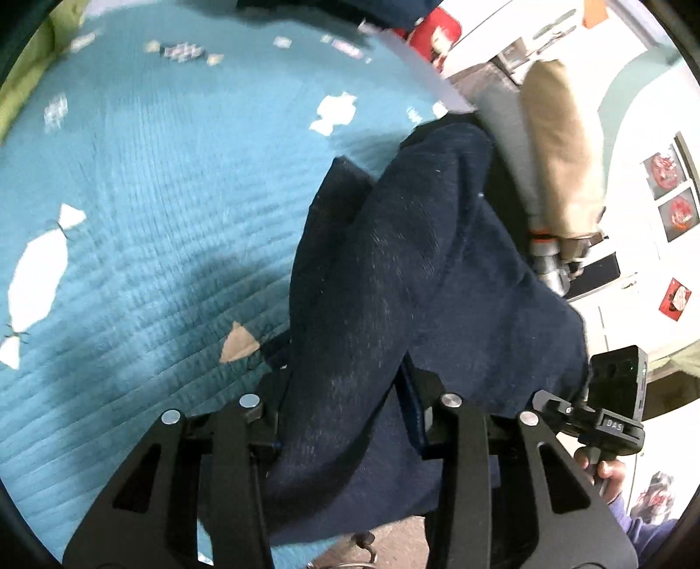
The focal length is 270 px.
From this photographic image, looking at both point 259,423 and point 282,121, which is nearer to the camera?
point 259,423

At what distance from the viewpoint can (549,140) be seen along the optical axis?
8.93 inches

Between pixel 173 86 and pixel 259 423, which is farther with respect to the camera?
pixel 173 86

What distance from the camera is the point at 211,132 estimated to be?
0.270m

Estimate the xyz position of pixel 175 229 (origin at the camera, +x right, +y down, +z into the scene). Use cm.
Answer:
(-16.9, -5.1, 21.8)

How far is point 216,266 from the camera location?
9.12 inches

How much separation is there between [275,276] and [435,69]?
0.967 metres

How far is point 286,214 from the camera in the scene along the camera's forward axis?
29.2cm

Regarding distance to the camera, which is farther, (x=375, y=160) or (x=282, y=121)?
(x=375, y=160)

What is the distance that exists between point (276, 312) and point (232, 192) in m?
0.140

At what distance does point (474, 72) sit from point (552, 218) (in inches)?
33.67

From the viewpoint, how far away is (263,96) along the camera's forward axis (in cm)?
33.8

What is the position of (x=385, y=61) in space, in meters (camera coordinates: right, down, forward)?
(0.126, -0.774, 0.700)

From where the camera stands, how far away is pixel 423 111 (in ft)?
2.120

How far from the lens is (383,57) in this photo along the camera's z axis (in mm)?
716

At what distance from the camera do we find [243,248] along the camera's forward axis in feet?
0.827

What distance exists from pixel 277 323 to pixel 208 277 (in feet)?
0.260

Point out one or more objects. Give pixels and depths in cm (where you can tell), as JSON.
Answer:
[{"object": "large dark navy garment", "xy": [394, 285]}, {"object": "teal quilted bed", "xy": [153, 174], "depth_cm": 21.6}]
